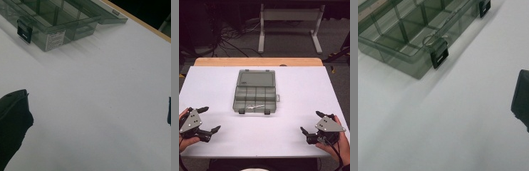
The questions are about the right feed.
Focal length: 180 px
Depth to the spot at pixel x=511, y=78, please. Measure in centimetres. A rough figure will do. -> 21 centimeters
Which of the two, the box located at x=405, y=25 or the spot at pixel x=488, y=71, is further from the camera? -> the box located at x=405, y=25
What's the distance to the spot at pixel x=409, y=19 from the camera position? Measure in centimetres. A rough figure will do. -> 26 centimeters
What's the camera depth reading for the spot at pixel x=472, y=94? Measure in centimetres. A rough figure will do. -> 21 centimeters
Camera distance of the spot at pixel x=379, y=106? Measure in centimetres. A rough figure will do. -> 21 centimeters
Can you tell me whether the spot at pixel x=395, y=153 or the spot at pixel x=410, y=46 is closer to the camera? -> the spot at pixel x=395, y=153
